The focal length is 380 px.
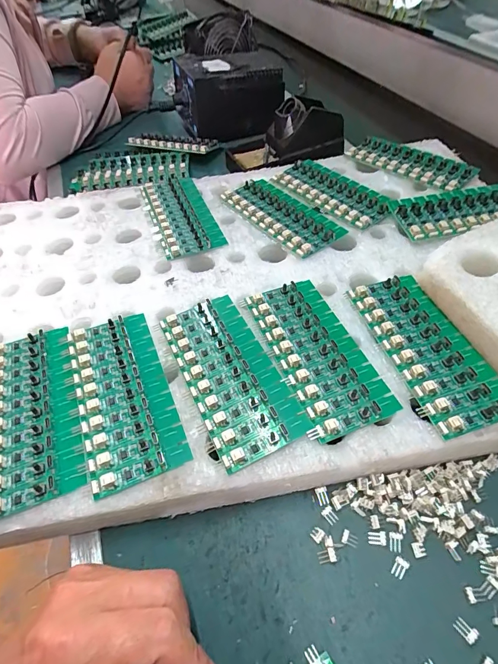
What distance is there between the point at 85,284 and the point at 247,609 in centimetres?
28.8

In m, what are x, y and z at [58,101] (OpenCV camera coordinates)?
(-0.279, -0.338, 0.562)

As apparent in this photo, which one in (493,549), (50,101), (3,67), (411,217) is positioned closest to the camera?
(493,549)

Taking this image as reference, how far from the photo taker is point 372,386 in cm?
27.1

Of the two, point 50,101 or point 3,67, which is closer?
point 3,67

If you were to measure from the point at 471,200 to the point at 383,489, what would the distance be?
303mm

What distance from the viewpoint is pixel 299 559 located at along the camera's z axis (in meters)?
0.236

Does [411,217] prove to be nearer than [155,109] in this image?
Yes

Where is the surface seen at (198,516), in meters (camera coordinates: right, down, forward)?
(-0.033, 0.123, 0.255)

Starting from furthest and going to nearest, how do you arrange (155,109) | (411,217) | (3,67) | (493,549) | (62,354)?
(155,109), (3,67), (411,217), (62,354), (493,549)

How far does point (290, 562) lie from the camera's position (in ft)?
0.774

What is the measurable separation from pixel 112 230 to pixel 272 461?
29.7 centimetres

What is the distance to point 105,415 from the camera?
263mm

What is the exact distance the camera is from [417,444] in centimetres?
24.4

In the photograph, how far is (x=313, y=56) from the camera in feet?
2.806

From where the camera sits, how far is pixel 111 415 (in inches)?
10.38

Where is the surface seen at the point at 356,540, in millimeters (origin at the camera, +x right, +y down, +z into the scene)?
(67, 131, 240)

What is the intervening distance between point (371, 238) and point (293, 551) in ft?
0.920

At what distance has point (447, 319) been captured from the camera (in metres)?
0.306

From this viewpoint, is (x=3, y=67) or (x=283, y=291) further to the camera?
(x=3, y=67)

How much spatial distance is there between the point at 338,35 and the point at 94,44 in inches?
20.29

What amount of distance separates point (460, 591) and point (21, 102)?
0.688 metres

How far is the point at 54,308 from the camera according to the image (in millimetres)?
337
